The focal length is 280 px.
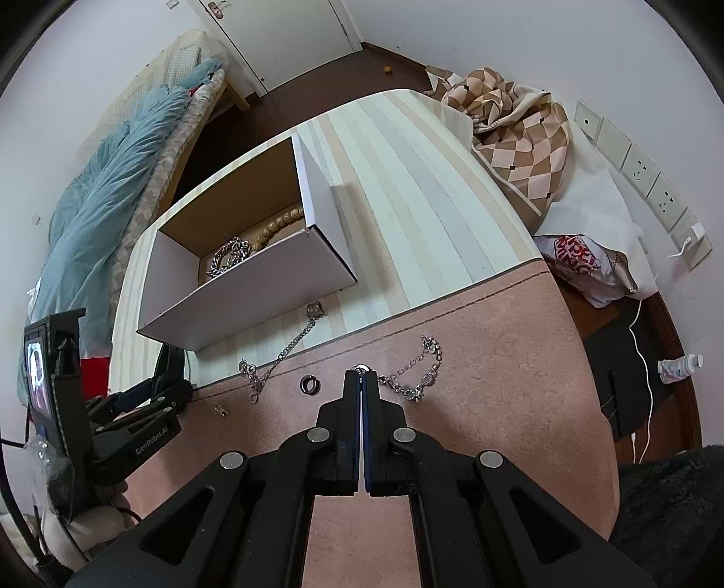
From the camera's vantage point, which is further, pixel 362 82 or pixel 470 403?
pixel 362 82

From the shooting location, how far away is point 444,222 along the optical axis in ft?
0.661

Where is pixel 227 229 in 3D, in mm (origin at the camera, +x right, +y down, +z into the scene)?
(-142, -84, 268)

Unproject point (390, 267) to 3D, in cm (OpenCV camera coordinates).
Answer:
(2.2, -2.9, 20.2)

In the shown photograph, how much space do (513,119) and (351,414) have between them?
2.351 ft

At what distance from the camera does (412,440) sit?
0.074 m

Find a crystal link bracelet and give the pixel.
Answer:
(414, 371)

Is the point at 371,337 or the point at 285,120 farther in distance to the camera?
the point at 285,120

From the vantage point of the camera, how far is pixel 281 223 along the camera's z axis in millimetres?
252

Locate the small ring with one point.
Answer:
(310, 385)

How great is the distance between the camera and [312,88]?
1.429m

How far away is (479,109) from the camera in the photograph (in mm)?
508

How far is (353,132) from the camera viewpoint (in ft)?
0.941

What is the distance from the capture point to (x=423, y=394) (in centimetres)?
16.2

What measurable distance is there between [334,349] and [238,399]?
94 mm

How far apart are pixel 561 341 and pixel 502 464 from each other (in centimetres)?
12.3

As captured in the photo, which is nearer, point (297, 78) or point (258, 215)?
point (258, 215)

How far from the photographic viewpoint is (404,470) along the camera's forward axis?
6.8 centimetres

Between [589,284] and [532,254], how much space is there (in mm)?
454
